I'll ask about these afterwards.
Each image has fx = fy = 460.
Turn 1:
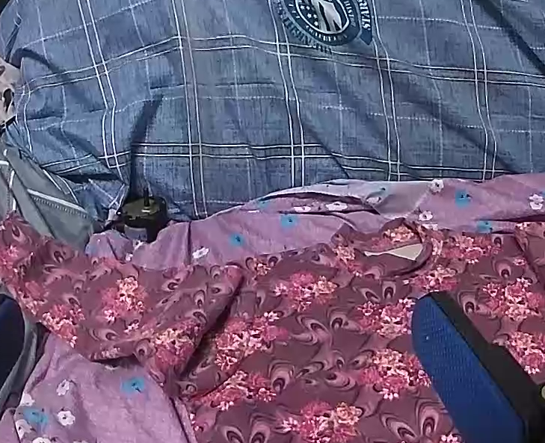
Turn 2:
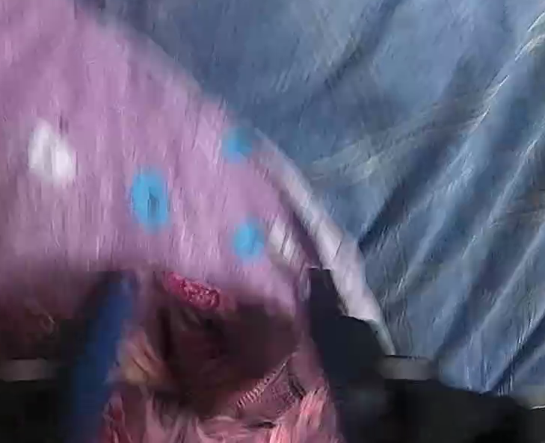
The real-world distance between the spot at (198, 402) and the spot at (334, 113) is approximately eighteen centimetres.
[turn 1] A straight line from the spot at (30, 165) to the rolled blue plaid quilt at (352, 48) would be fifty centimetres long.
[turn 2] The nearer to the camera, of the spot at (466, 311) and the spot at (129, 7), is the spot at (129, 7).
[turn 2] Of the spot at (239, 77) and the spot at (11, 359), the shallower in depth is the spot at (11, 359).
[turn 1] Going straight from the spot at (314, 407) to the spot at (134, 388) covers seventeen centimetres.
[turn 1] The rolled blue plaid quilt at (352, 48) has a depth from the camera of fifty-nine centimetres.
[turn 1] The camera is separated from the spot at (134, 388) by forty centimetres.
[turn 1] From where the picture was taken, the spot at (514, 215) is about fifty-five centimetres away.
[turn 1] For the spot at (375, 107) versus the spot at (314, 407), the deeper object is the spot at (375, 107).
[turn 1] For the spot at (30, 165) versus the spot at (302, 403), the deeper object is the spot at (30, 165).
